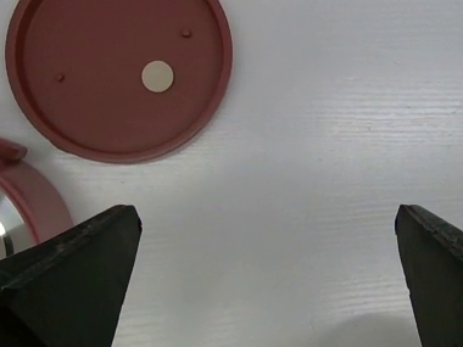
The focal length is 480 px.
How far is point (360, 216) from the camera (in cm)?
34.5
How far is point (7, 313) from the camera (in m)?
0.081
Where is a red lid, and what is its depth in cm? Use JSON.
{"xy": [120, 45], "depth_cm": 31.7}
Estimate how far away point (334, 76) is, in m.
0.343
